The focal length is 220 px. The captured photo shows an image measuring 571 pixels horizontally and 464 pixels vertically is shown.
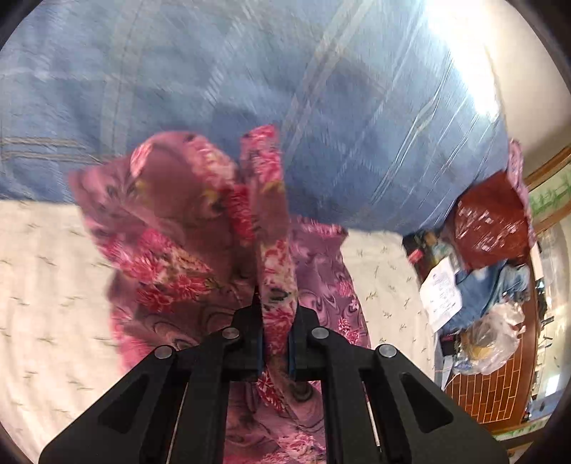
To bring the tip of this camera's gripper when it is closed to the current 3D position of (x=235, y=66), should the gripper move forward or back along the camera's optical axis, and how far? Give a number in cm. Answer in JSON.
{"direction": "forward", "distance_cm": 3.2}

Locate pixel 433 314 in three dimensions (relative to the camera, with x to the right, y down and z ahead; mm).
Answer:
(393, 204, 425)

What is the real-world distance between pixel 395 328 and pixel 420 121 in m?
0.376

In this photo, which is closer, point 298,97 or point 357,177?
point 298,97

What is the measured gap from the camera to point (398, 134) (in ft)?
0.934

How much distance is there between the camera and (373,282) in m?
0.385

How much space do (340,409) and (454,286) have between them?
1.945ft

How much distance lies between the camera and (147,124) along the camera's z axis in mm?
166

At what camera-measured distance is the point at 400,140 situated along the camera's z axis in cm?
29.4

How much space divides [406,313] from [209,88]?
50.7cm

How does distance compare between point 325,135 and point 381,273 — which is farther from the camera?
point 381,273

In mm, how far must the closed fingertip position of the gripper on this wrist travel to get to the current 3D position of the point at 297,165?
189

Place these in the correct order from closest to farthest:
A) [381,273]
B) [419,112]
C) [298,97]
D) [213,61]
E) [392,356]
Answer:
1. [392,356]
2. [213,61]
3. [298,97]
4. [419,112]
5. [381,273]

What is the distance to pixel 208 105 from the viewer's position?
181mm

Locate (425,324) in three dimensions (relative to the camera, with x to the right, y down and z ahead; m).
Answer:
(0.354, 0.220, 0.406)

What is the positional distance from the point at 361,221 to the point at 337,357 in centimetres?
38.3

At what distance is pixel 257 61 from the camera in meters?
0.165

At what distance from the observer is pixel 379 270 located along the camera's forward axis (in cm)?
41.1

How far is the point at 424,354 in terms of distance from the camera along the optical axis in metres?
0.364

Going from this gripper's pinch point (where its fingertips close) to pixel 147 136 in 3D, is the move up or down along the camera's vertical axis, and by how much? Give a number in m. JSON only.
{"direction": "up", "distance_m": 0.131}

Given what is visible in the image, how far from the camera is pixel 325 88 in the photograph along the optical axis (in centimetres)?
21.0

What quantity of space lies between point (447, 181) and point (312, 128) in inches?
14.82

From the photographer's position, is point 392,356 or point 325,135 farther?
point 325,135

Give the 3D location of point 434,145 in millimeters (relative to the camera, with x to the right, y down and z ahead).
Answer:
(292, -165, 312)

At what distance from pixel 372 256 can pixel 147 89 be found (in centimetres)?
45.8

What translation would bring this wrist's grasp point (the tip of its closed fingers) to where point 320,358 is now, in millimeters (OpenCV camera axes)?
(14, 7, -66)

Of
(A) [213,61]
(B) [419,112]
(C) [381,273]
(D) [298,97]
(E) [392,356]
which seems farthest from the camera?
(C) [381,273]
